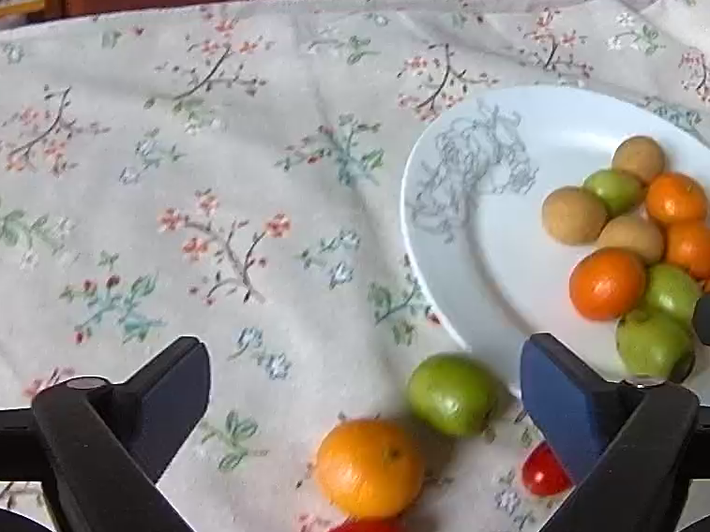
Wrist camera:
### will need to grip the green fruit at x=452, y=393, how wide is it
Close to 31 millimeters.

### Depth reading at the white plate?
Roughly 327 millimeters.

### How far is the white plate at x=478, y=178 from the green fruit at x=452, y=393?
Best guess: 123 millimeters.

